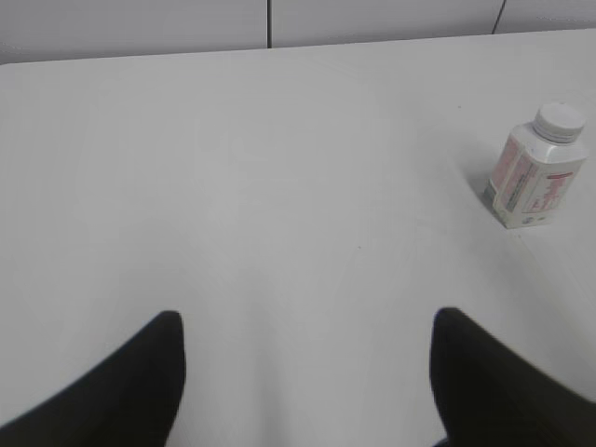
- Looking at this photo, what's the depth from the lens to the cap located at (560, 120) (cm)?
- 34.9 centimetres, roughly.
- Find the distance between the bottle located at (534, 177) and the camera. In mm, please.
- About 360 millimetres from the camera.
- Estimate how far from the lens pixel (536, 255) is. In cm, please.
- I'd say 38.2 centimetres.
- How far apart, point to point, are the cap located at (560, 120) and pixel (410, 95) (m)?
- Roughly 0.219 metres in a straight line.
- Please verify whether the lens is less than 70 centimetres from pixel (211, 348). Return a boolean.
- True
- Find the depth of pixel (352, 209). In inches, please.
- Around 16.3 inches.
